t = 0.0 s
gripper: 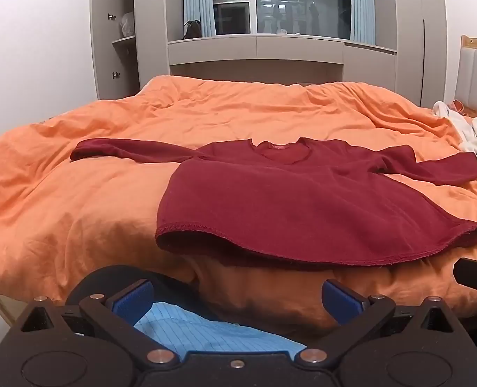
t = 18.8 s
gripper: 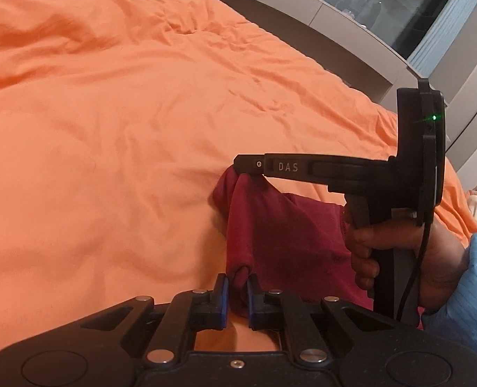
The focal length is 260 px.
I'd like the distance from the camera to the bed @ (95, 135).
roughly 22.2 cm

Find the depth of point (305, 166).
roughly 17.5 cm

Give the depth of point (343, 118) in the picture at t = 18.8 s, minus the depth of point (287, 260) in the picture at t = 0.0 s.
50.7 cm

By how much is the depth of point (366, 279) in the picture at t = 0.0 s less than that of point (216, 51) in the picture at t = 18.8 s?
44.3 cm

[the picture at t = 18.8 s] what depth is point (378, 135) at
roughly 76.0 cm

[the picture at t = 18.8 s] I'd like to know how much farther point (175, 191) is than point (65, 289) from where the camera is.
roughly 14.3 cm

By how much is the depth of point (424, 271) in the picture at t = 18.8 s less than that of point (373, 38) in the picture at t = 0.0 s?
181.5 cm

